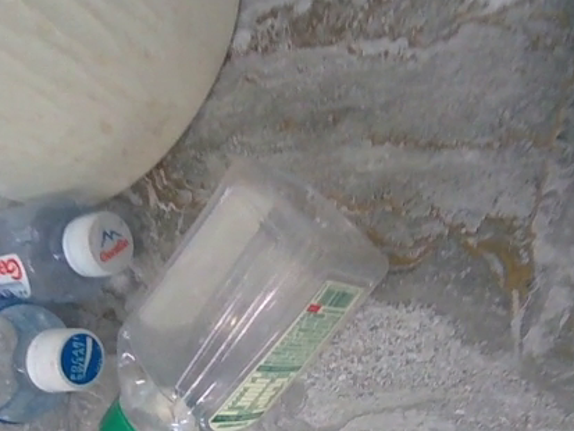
1. Would you need to subtract from the white cap at 97,239's x-coordinate to reach the centre's x?
no
2. Would the bottle at 270,271 need a longer hook than the white cap at 97,239 to pull it in to the camera?
no
3. To stack the bottle at 270,271 on top of the white cap at 97,239, which way across the picture must the bottle at 270,271 be moved, right or left?
left
